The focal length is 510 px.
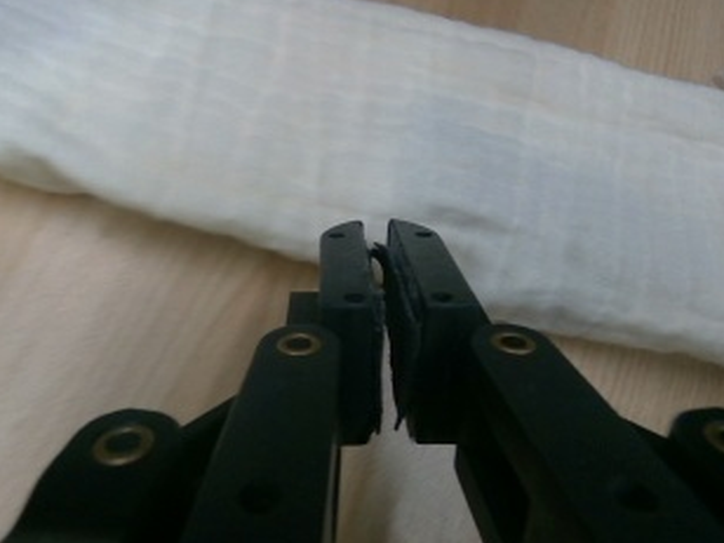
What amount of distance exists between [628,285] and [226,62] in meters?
0.113

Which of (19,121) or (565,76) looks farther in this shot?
(565,76)

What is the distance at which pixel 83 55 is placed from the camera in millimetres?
123

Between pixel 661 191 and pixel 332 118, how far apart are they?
8.8 centimetres

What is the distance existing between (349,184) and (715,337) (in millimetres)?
93

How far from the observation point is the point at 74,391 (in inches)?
4.16

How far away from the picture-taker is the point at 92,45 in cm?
12.4

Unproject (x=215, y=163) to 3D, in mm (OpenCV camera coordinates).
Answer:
(-35, -26, 120)

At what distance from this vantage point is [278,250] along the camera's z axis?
0.121 meters

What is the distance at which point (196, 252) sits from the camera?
0.120 metres

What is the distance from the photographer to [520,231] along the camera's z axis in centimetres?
12.0

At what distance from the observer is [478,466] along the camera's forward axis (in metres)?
0.073

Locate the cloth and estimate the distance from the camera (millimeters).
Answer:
(548,168), 134 millimeters

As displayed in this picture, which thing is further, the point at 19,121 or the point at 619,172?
the point at 619,172

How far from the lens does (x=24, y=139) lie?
11.5cm

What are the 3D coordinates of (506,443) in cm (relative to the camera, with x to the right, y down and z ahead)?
(1.7, 2.1, 6.2)

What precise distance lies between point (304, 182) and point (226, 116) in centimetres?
2.6

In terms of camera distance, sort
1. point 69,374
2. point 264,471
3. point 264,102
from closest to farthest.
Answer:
point 264,471 < point 69,374 < point 264,102
